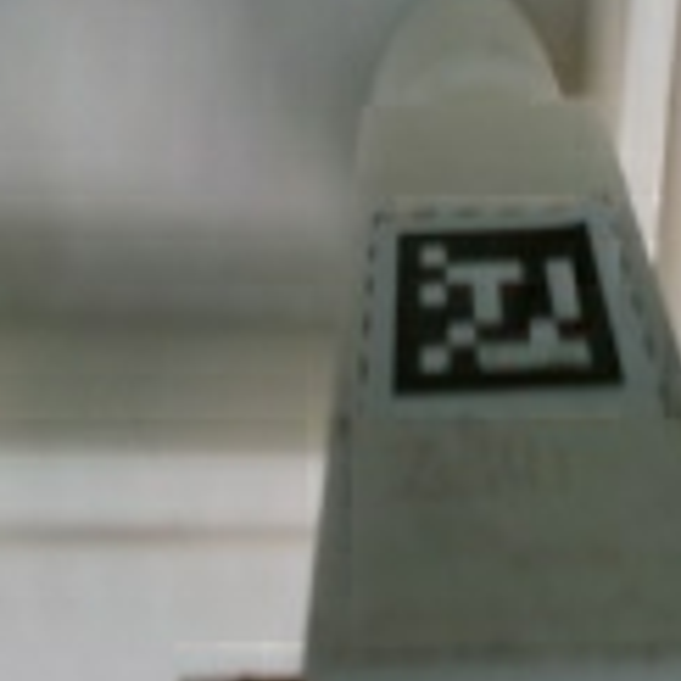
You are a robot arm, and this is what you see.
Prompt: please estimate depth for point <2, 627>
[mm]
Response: About 141 millimeters

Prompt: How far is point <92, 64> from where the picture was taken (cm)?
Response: About 14.7 centimeters

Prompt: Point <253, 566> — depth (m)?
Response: About 0.137 meters

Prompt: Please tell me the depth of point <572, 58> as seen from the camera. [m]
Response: About 0.143 meters

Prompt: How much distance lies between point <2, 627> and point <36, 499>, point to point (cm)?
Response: About 1.3 centimeters

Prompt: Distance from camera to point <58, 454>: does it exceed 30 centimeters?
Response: No

